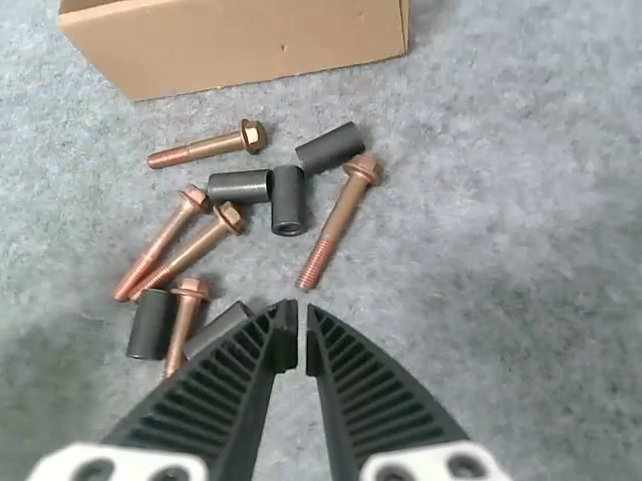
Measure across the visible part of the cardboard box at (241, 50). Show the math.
Real span ≈ 18.5 cm
Edge pixels: (80, 50), (405, 50)
Apparent span = 405 − 80 = 325 px
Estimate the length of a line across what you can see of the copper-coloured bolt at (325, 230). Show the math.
Real span ≈ 7.0 cm
Edge pixels: (300, 273), (372, 156)
Apparent span = √((372 − 300)² + (273 − 156)²) = 137 px
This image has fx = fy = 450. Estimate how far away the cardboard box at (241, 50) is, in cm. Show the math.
Depth = focal length × real span ÷ apparent span = 450 × 18.5 ÷ 325 = 25.6 cm
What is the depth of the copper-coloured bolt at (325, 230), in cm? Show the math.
Depth = focal length × real span ÷ apparent span = 450 × 7.0 ÷ 137 = 23.0 cm
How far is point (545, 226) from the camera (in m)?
0.211
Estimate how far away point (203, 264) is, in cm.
24.7
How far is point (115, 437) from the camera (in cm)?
7.9
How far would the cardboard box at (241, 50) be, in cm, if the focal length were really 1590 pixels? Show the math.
Depth = focal length × real span ÷ apparent span = 1590 × 18.5 ÷ 325 = 90.5 cm
